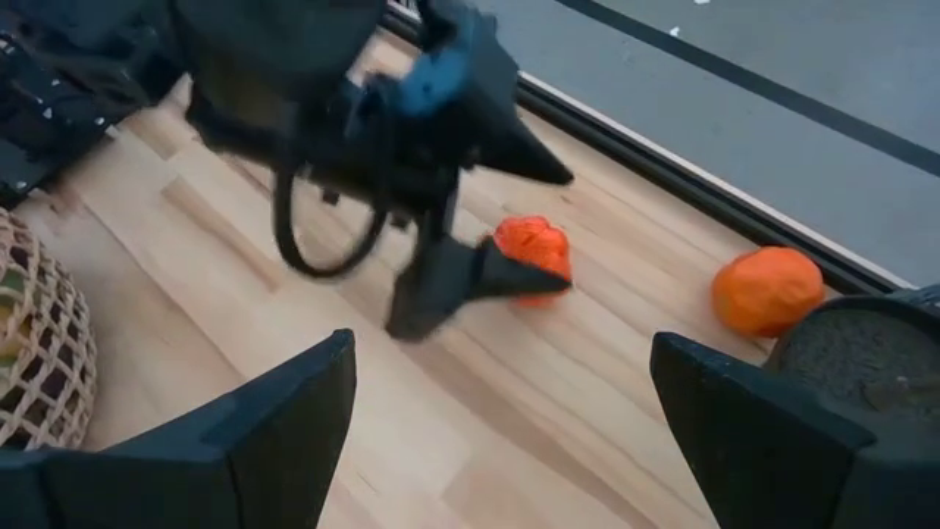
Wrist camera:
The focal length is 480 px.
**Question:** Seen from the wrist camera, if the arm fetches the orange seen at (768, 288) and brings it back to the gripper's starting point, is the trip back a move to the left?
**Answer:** Yes.

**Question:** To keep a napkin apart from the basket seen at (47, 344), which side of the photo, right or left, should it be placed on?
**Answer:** Right.

